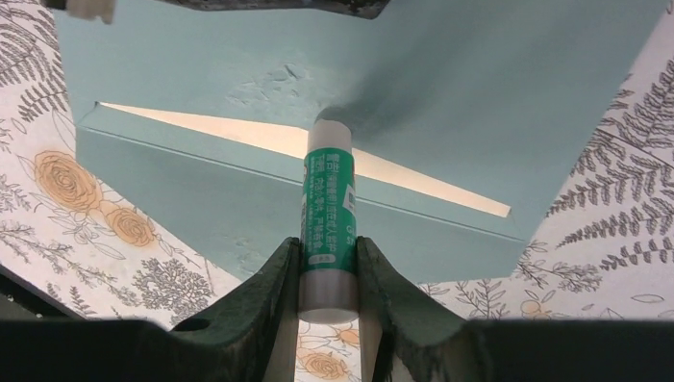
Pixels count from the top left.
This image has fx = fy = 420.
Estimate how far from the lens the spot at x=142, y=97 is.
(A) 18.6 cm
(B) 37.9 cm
A
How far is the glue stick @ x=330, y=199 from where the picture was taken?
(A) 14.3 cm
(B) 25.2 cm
A
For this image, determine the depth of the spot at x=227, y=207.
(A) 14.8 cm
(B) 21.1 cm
B
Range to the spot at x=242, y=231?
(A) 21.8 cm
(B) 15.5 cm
A
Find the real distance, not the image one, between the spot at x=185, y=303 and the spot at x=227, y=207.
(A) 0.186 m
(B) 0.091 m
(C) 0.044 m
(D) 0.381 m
B
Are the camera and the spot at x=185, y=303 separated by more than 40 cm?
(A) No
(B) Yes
A
